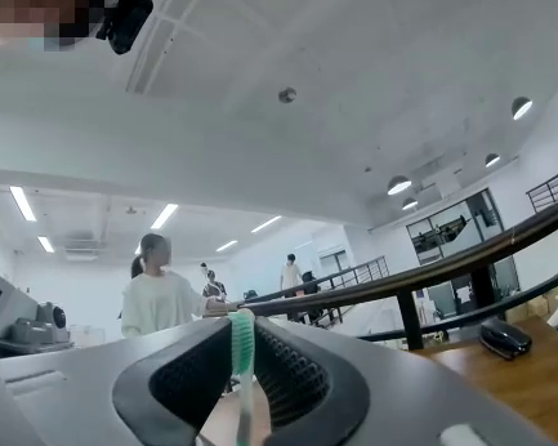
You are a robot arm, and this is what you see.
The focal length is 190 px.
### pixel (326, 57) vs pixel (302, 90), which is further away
pixel (302, 90)

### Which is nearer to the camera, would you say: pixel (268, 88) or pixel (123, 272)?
pixel (268, 88)

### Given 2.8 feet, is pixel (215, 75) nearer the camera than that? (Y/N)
N

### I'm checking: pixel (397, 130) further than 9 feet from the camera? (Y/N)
Y

